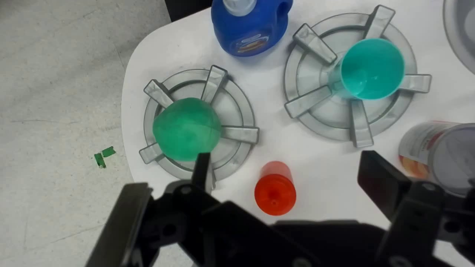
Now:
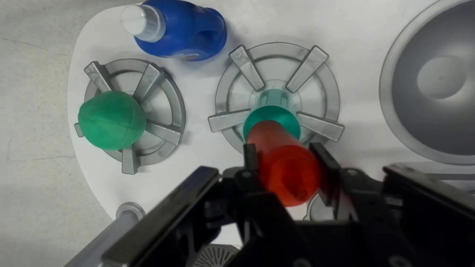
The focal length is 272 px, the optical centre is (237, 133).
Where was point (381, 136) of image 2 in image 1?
[464, 80]
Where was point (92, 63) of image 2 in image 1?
[152, 81]
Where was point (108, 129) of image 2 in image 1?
[194, 132]
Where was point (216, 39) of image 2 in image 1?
[282, 21]
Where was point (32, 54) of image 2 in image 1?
[43, 130]
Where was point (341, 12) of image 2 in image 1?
out of view
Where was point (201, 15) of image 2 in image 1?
out of view
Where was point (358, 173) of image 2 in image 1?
on the gripper
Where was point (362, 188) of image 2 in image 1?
on the gripper
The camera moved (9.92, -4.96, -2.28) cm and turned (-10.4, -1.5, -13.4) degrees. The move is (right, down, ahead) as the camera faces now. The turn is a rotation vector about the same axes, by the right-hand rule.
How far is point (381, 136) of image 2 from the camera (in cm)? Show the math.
Same point in image 1: (464, 80)
Lens distortion: small
Corrected for the turn = (464, 80) rotated by (10.4, 1.5, 13.4) degrees = (497, 85)
Disparity in x = 497 − 381 = 116 px
Pixels from centre = 497 − 237 = 260 px
Depth = (focal length × move right − pixels from centre × move ahead) / disparity = (272 × 9.92 − 260 × (-2.28)) / 116 = (2698.24 − (-592.8)) / 116 = 3291.04 / 116 = 28.4 cm
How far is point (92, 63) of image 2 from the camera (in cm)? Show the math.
Same point in image 1: (152, 81)
Lens distortion: small
Corrected for the turn = (152, 81) rotated by (10.4, 1.5, 13.4) degrees = (176, 9)
Disparity in x = 176 − 92 = 84 px
Pixels from centre = 176 − 237 = -61 px
Depth = (focal length × move right − pixels from centre × move ahead) / disparity = (272 × 9.92 − (-61) × (-2.28)) / 84 = (2698.24 − 139.08) / 84 = 2559.16 / 84 = 30.5 cm
